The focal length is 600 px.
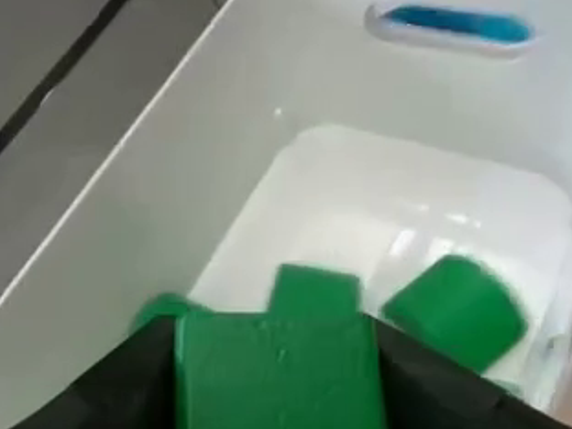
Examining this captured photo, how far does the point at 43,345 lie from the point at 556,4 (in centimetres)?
19.0

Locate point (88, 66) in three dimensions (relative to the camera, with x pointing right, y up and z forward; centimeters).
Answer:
(-60.3, 45.2, 176.6)

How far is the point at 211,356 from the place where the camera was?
0.279ft

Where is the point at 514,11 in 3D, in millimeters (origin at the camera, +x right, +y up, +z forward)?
(71, 64, 206)

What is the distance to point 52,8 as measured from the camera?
1.98 meters

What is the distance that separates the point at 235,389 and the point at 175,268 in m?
0.16

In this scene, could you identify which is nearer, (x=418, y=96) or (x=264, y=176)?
(x=418, y=96)

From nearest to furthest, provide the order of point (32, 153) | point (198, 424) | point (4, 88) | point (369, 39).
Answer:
point (198, 424), point (369, 39), point (32, 153), point (4, 88)

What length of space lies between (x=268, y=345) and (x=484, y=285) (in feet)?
0.46

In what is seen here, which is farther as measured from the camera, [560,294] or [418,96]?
[418,96]

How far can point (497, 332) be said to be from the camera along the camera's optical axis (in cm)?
20.6

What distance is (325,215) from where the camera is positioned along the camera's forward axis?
0.840 feet

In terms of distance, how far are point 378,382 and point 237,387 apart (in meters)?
0.02

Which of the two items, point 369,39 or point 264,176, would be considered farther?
point 264,176

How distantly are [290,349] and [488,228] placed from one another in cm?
17.3

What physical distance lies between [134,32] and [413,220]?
174.5cm

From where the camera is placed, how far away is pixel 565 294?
21.1 cm

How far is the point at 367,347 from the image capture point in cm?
8.9

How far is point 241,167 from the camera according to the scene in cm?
25.6

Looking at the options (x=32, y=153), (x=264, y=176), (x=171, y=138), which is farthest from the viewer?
(x=32, y=153)

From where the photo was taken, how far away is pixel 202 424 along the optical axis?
8.0 centimetres

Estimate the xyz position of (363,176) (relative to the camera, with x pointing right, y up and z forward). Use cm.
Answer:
(3.2, 1.6, 26.4)

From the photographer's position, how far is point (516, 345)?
0.21m
